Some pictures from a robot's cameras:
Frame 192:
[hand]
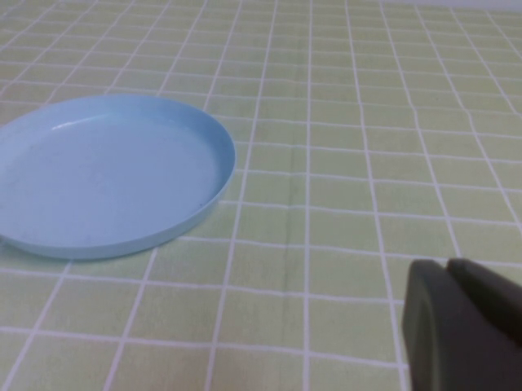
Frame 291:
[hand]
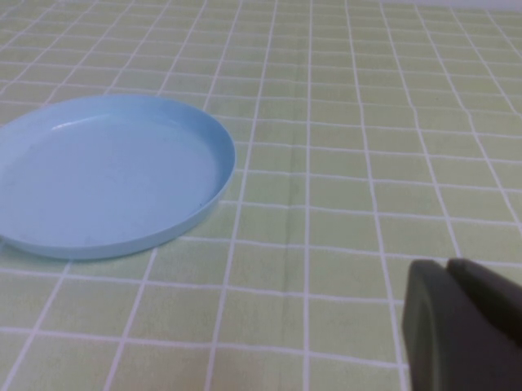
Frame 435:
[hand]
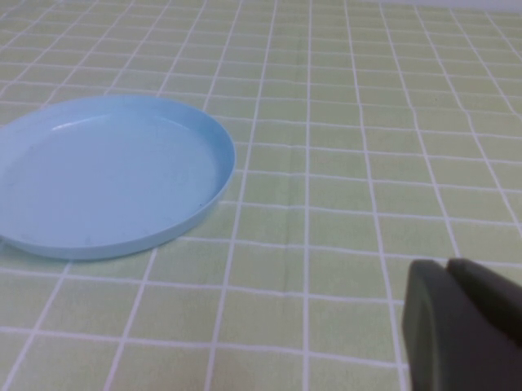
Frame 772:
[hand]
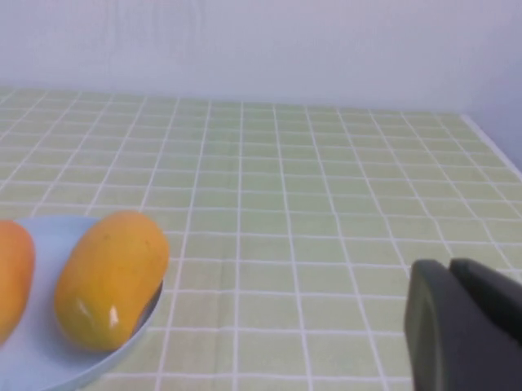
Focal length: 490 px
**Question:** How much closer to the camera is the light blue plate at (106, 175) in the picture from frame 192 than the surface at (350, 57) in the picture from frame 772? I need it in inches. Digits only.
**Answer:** 13.4

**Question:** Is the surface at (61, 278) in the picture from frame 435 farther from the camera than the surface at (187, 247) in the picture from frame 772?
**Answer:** No

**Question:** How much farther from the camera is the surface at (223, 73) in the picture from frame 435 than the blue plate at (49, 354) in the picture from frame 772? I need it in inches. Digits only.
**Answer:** 7.7

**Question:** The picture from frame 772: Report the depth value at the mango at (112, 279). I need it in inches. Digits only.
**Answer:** 12.8

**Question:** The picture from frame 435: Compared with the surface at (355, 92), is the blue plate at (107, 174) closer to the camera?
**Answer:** Yes

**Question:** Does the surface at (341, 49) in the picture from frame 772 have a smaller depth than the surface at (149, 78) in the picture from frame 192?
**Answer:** No

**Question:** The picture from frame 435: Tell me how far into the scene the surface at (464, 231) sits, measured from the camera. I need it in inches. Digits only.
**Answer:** 13.6

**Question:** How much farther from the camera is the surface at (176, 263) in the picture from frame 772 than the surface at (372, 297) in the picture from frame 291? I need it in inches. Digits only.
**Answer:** 5.0

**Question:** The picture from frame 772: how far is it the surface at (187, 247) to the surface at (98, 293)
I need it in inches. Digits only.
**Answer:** 5.2

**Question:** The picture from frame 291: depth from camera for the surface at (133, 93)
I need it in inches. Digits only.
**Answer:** 19.0

